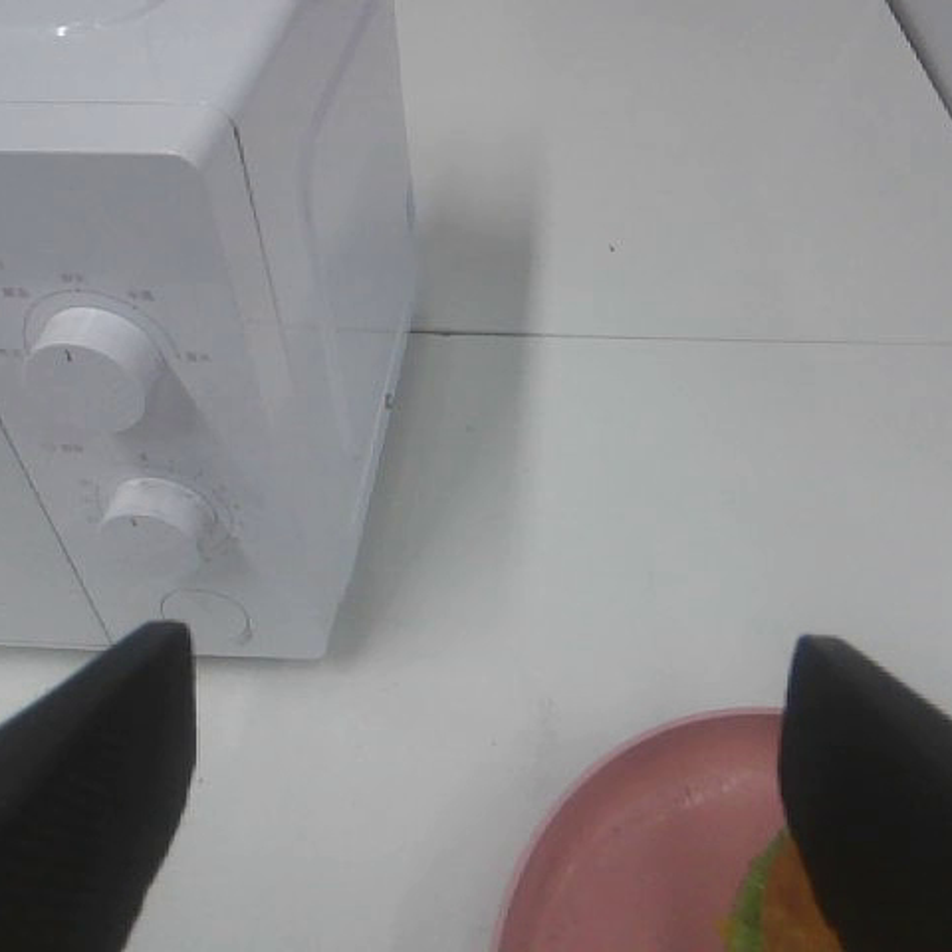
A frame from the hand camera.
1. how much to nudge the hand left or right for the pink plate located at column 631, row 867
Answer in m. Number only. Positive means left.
-0.052
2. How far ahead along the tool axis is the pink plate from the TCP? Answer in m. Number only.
0.181
